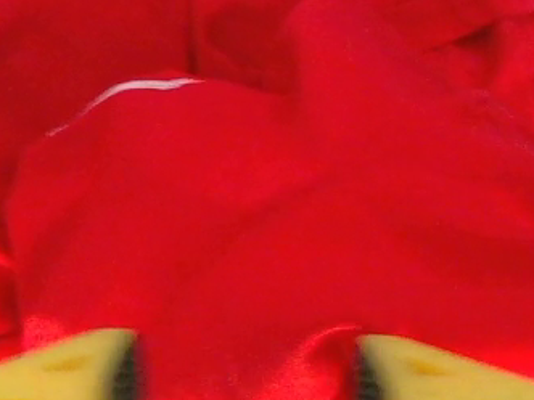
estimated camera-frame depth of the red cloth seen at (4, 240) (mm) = 236
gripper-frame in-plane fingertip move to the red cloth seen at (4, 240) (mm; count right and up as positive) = (-91, -67)
